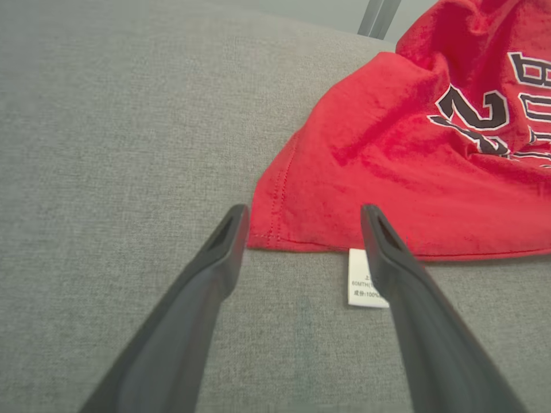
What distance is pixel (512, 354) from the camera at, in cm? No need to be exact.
16 cm from the camera.
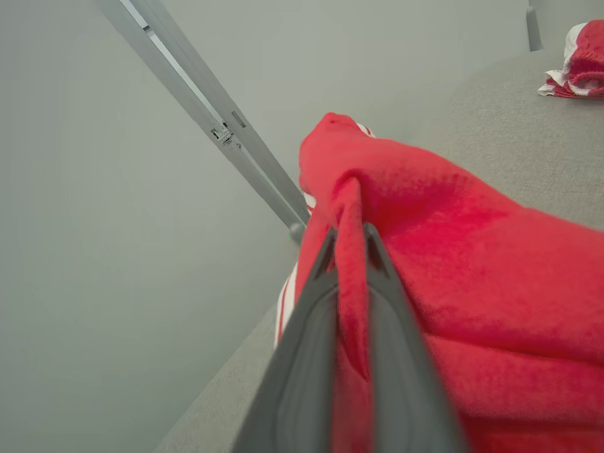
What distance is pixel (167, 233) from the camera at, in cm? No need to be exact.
56 cm from the camera.
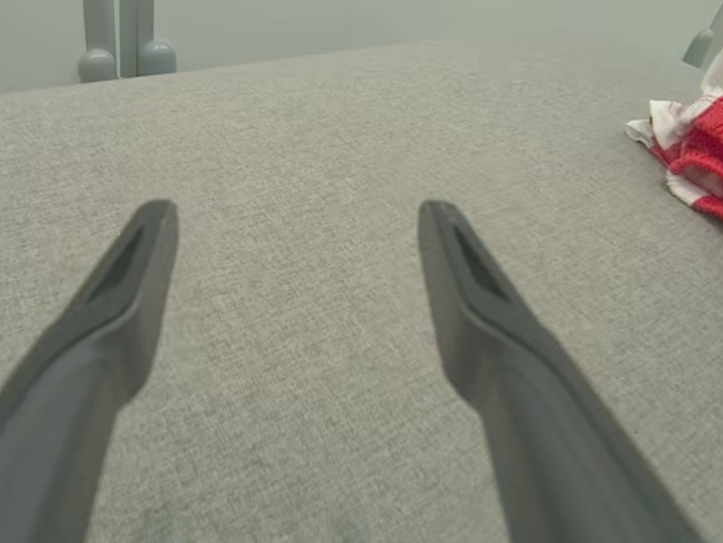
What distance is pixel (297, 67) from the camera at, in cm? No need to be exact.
38 cm from the camera.
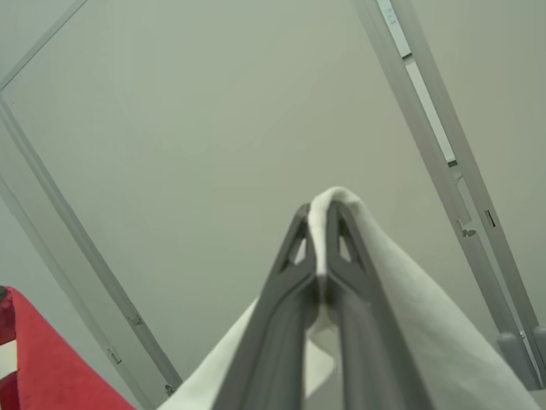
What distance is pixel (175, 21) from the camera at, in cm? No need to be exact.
79 cm from the camera.
